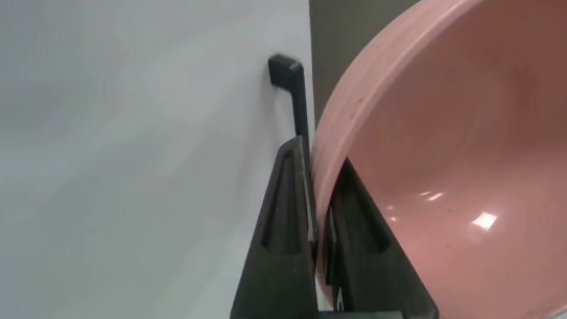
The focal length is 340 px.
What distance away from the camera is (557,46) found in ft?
0.406

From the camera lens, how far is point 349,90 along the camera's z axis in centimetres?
9.6

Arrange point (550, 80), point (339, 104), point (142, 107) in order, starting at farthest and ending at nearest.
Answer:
point (142, 107) → point (550, 80) → point (339, 104)

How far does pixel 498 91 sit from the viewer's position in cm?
14.4

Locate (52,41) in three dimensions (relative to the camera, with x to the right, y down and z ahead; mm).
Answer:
(-98, -50, 144)

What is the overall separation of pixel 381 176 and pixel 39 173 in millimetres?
162

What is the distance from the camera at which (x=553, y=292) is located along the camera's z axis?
5.61 inches

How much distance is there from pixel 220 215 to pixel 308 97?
125mm

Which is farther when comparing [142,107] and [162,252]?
[162,252]

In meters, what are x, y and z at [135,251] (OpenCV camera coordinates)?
(-0.100, 0.062, 0.225)

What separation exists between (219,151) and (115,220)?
8.2 cm

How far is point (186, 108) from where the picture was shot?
0.210m

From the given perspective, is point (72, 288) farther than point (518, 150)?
Yes

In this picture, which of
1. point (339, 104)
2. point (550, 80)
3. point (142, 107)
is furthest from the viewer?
point (142, 107)

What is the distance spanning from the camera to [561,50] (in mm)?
125

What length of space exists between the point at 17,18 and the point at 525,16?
0.188m

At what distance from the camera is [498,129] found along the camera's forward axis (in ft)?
0.502

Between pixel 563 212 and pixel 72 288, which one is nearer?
pixel 563 212

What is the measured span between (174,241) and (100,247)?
0.056 m

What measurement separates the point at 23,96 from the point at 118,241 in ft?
0.339

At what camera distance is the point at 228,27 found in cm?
21.0

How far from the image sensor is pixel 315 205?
0.091 metres

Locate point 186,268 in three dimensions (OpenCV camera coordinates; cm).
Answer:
(-7.9, 8.8, 27.2)
